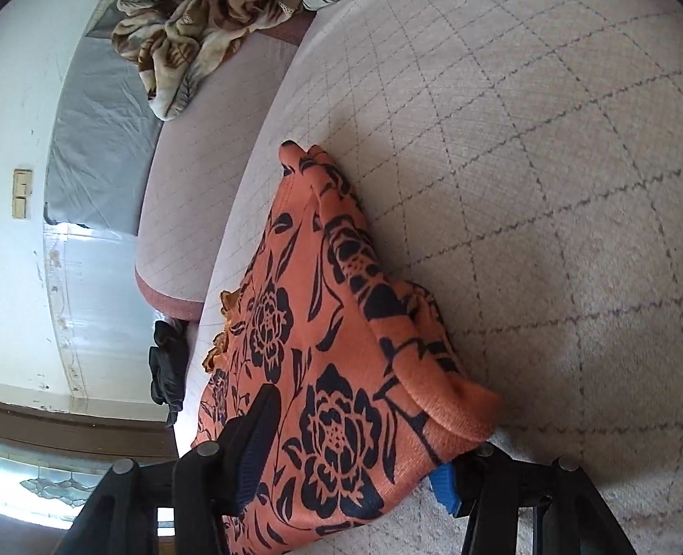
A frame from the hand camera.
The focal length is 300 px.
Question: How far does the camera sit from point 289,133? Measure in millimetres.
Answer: Approximately 322 millimetres.

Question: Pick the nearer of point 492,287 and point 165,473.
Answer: Point 165,473.

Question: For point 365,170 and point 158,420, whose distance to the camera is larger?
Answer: Point 158,420.

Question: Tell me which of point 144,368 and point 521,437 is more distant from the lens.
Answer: Point 144,368.

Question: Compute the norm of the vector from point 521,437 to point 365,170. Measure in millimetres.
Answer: Approximately 163 millimetres.

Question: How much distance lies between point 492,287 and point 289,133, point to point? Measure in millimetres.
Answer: Approximately 304 millimetres.

